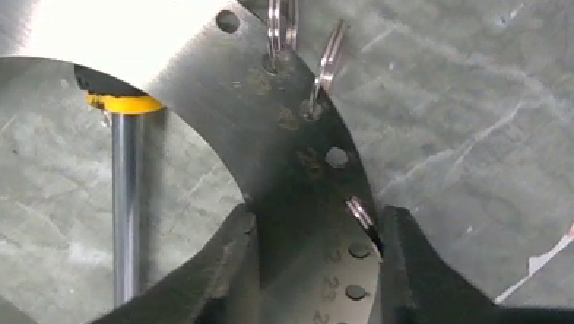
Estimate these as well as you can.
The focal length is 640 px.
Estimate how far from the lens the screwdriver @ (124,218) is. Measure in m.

0.158 metres

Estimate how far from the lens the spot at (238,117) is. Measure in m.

0.137 metres

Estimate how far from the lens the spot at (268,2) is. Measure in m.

0.135 metres

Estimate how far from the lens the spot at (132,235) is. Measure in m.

0.160 metres

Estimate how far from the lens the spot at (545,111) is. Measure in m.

0.137 metres

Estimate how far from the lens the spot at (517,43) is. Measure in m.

0.133 metres

